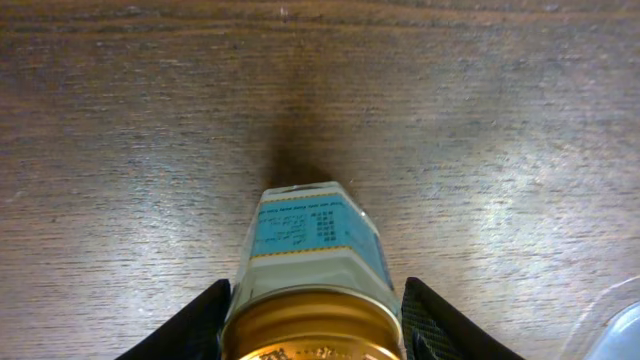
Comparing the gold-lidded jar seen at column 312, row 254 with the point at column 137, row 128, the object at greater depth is the point at column 137, row 128.
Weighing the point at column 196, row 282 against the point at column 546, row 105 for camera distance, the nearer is the point at column 546, row 105.
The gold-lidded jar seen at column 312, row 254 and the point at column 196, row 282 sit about seventy-three millimetres from each other.
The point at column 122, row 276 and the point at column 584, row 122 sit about one hundred sixty-five millimetres from each other.
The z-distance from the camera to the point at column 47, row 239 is one hundred twelve millimetres.
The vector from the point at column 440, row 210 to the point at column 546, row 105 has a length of forty-four millimetres.
